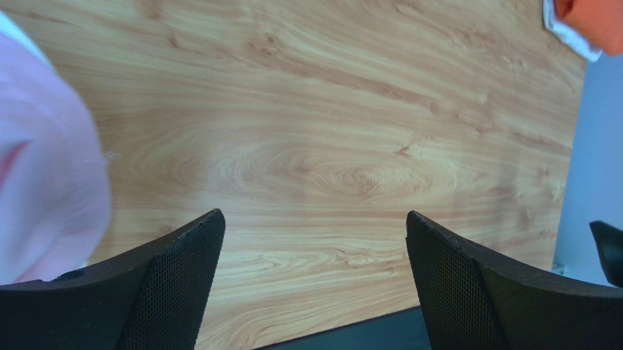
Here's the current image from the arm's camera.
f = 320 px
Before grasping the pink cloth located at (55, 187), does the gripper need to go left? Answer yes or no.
yes
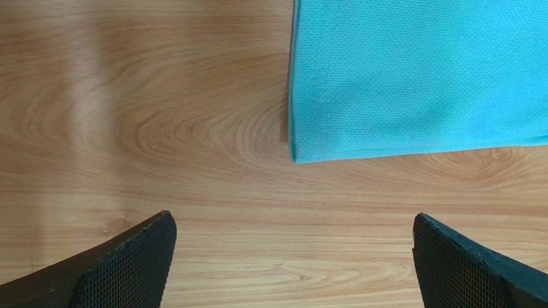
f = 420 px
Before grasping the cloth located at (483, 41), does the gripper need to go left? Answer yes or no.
no
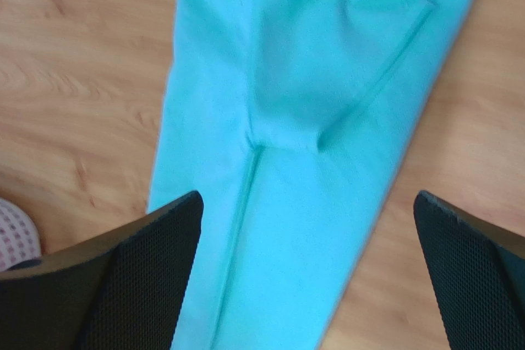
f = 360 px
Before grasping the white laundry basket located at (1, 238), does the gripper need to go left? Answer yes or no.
yes
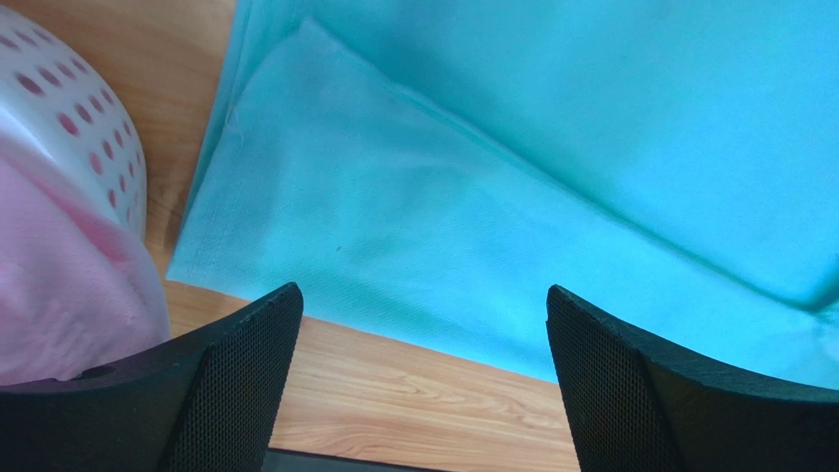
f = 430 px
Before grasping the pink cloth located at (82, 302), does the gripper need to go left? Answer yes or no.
yes
